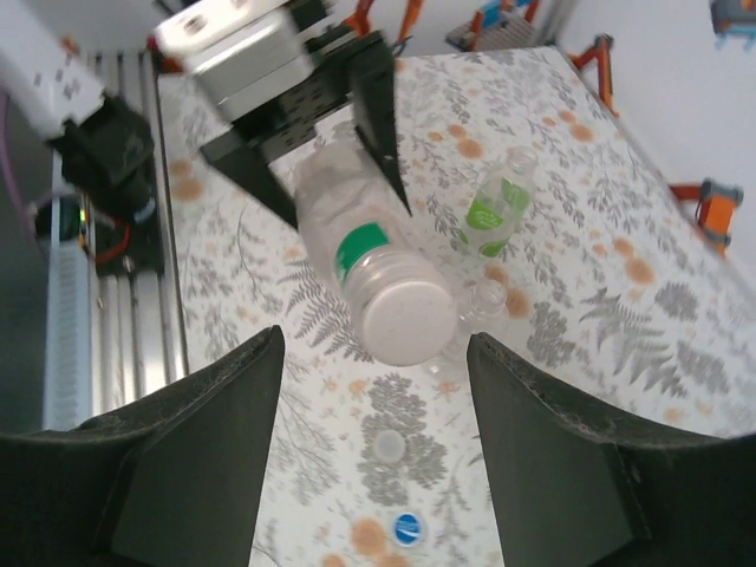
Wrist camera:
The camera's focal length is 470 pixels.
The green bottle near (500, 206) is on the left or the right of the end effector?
right

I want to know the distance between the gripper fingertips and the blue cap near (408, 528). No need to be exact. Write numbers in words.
fourteen inches

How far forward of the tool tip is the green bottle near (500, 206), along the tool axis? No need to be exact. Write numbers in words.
twelve inches

